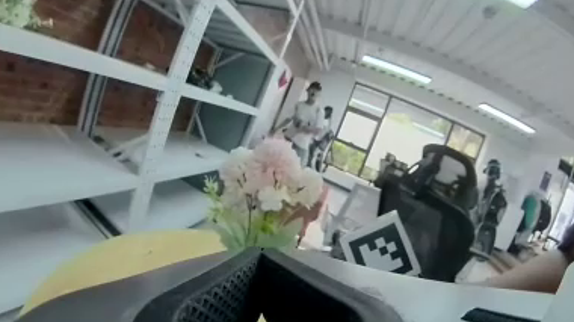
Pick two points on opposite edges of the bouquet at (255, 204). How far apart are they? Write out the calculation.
Actual span ~ 12.4 cm
Edge pixels: (222, 237), (298, 162)
Span in pixels = sqrt((298 - 222)**2 + (237 - 162)**2) = 107 px
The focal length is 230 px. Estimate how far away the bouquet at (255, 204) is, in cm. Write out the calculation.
Depth = focal length * actual span / span in pixels = 230 * 12.4 / 107 = 26.7 cm
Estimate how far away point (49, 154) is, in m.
0.709
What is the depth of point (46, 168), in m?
0.630
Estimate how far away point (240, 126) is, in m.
1.906
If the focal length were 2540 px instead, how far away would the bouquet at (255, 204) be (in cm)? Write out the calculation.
Depth = focal length * actual span / span in pixels = 2540 * 12.4 / 107 = 294.4 cm
